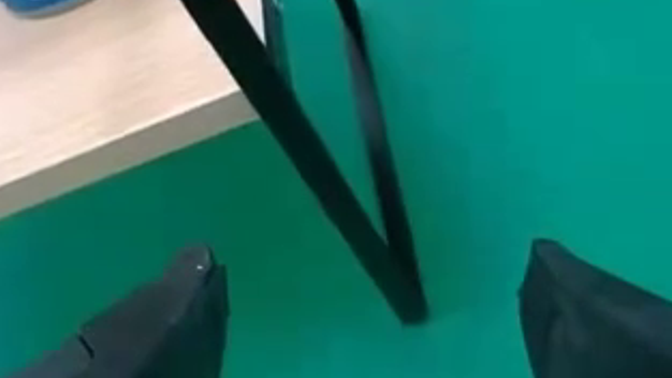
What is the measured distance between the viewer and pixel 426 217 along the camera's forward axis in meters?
0.315

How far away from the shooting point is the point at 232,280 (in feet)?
1.106

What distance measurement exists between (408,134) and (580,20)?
0.102 meters

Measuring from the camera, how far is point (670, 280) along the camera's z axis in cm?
26.1

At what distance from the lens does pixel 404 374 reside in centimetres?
27.9

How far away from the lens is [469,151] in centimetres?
32.7

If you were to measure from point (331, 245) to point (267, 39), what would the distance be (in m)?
0.167

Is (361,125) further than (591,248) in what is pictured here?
Yes

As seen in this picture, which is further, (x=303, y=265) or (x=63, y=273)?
(x=63, y=273)

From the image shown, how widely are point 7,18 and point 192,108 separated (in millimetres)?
118

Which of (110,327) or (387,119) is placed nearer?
(110,327)

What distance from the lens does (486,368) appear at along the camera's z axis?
0.269 m

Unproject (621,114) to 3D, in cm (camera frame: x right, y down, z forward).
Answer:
(12.4, -3.3, 30.7)

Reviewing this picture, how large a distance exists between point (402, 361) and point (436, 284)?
3.6 cm

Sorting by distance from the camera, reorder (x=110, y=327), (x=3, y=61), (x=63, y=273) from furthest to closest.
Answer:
(x=63, y=273) → (x=3, y=61) → (x=110, y=327)

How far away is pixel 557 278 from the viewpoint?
9.3cm

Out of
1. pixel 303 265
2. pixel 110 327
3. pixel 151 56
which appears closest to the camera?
pixel 110 327

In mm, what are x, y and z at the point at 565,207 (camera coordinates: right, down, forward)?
(95, 7, 293)

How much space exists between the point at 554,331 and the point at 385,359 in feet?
0.650

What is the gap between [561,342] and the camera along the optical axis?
9.2 centimetres

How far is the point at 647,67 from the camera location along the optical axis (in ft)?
1.035

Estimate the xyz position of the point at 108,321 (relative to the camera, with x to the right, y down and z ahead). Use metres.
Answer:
(-0.025, 0.015, 0.077)

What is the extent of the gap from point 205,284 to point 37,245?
35.5 cm
